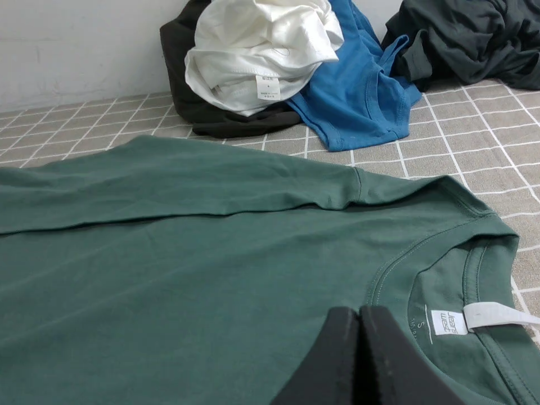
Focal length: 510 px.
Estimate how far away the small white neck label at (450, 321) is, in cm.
30.3
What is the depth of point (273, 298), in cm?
36.0
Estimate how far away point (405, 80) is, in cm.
60.6
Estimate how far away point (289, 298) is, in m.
0.358
